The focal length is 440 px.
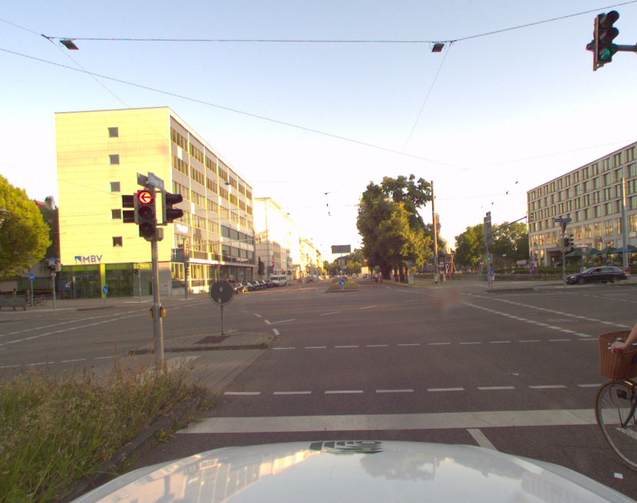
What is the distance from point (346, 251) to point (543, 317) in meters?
32.7

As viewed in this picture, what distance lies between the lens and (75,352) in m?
11.2

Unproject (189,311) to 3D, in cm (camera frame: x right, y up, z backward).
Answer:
(-660, -313, -2317)

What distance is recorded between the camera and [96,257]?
181 feet

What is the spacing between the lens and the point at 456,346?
30.1ft

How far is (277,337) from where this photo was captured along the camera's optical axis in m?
11.4

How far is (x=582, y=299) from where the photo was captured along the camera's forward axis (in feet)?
60.4

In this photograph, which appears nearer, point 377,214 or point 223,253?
point 377,214

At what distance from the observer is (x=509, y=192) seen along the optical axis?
22838 millimetres

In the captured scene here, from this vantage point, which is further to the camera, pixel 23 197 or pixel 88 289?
pixel 23 197

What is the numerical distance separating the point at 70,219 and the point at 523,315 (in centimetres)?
5538

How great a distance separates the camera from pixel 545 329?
1141 centimetres

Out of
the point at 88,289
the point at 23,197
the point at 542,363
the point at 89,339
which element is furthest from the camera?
the point at 23,197

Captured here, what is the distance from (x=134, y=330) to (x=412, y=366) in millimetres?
11342

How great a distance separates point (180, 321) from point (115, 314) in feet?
28.3

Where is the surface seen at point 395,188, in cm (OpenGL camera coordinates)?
(1189, 930, -6700)

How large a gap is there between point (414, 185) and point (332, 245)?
26998mm

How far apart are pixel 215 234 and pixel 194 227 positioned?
9908 mm

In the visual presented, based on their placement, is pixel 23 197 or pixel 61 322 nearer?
pixel 61 322

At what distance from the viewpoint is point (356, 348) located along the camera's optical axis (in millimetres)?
9383

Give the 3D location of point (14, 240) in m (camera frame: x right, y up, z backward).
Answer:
(-32.86, 1.09, -49.92)

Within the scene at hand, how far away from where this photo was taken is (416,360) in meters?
7.84

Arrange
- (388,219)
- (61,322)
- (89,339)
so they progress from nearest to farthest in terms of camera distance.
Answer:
(89,339) < (61,322) < (388,219)
